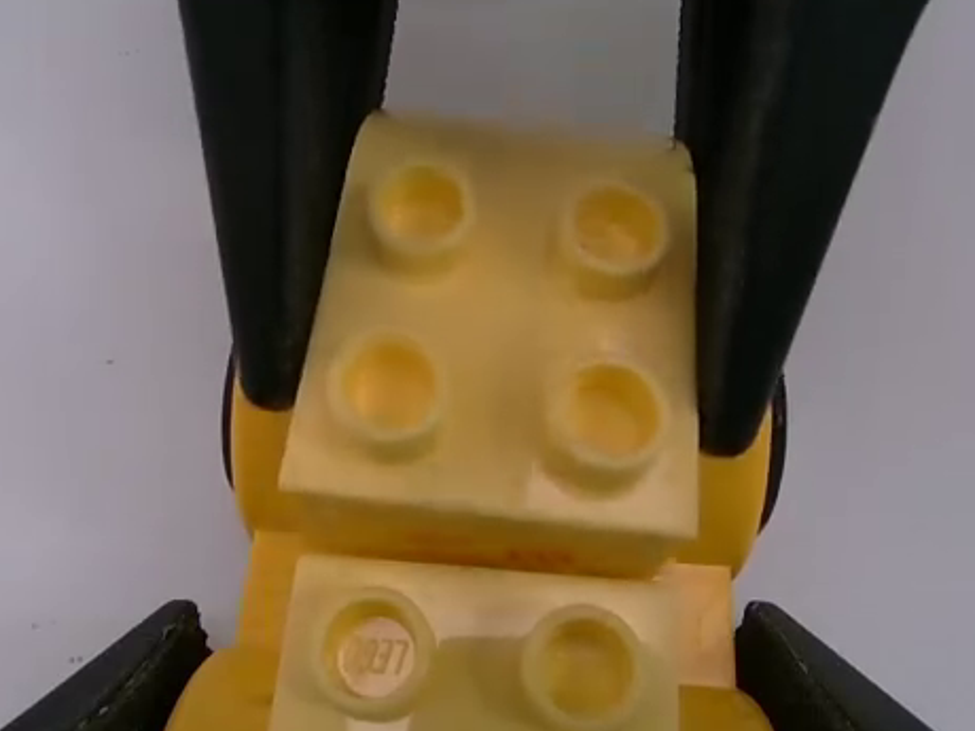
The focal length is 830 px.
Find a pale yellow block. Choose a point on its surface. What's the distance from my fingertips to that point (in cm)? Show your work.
Where the fingertips would meet: at (461, 651), depth: about 9.5 cm
Pale yellow block: at (450, 715), depth: about 6.4 cm
Ahead = object depth - fingertip depth = 6.4 - 9.5 = -3.1 cm
Right of the fingertips: about -0.1 cm
Down from the fingertips: about -0.6 cm
Distance = sqrt(ahead^2 + right^2 + down^2) = sqrt((-3.1)^2 + (-0.1)^2 + (-0.6)^2) = 3.2 cm
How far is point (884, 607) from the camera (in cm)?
10.5
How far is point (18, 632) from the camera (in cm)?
10.6
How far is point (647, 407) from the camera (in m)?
0.070
